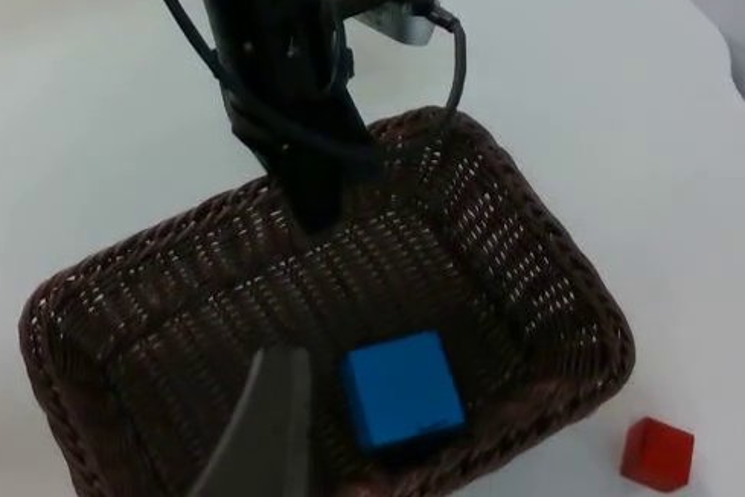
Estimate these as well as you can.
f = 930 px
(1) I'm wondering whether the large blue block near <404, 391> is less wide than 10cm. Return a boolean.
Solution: True
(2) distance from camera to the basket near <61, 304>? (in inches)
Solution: 19.6
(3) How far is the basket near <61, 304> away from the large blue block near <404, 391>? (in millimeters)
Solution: 187
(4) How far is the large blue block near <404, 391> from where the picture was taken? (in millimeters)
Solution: 487
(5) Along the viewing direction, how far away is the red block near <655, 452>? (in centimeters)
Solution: 52.1
